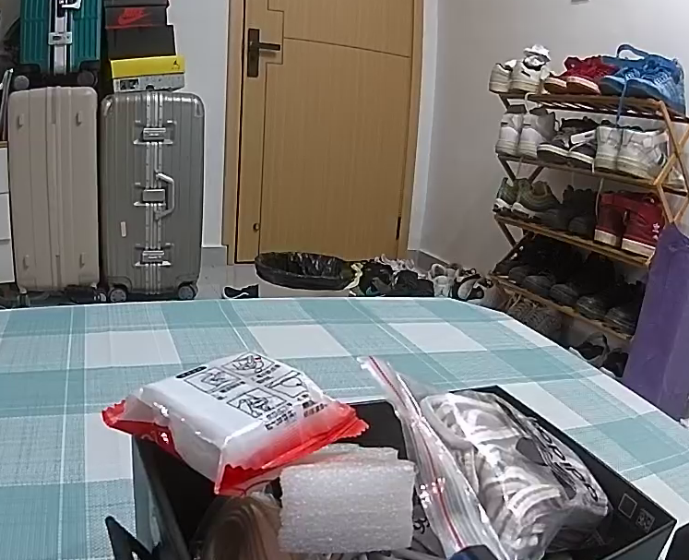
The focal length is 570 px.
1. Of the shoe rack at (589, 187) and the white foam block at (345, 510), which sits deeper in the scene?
That would be the shoe rack.
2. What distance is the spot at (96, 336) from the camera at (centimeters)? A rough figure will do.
Depth: 45 cm.
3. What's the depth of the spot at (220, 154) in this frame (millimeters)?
That's 2333 mm.
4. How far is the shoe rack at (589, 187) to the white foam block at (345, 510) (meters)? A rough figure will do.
Roughly 1.79 m.
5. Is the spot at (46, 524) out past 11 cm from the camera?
yep
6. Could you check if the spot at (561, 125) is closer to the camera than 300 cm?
yep
